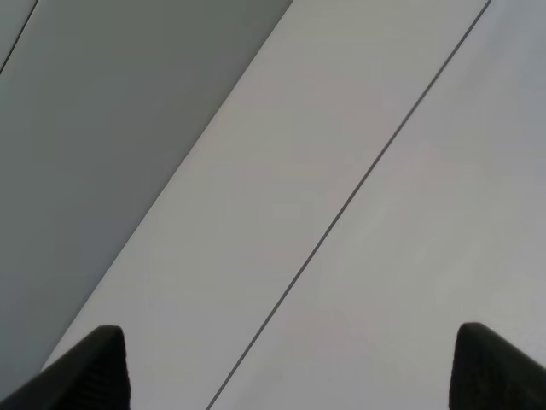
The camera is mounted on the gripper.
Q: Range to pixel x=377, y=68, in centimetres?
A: approx. 58.5 centimetres
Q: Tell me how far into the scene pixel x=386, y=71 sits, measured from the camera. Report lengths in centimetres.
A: approx. 57.3 centimetres
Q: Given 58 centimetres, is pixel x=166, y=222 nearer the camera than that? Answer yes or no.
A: no
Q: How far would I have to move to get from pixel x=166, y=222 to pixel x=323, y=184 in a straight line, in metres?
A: approx. 0.305 metres
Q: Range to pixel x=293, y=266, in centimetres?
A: approx. 53.0 centimetres
